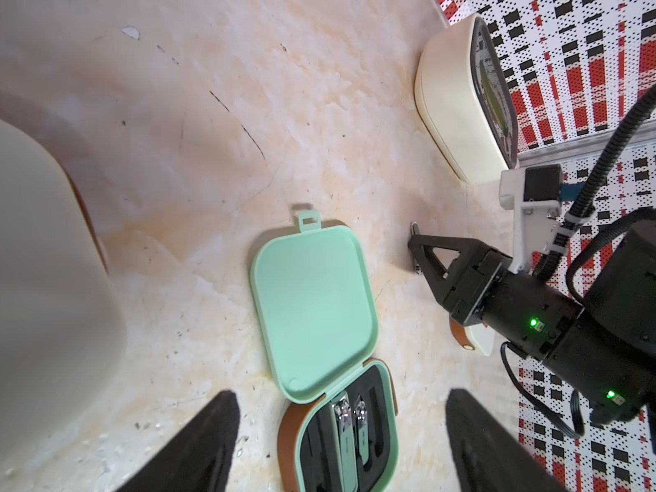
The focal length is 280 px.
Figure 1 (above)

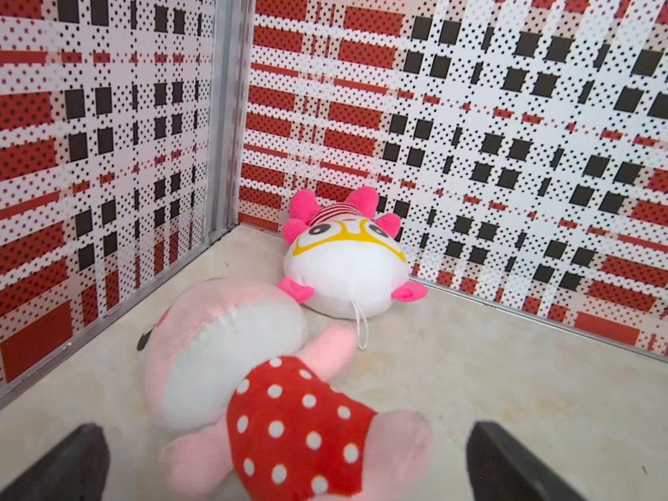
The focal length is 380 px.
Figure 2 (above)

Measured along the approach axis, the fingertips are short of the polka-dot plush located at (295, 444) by 6 cm.
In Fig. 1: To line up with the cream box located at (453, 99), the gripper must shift right.
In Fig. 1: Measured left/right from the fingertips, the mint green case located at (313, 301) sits 2 cm to the left.
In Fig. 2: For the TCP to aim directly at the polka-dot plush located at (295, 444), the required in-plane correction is 1 cm to the right and 9 cm down.
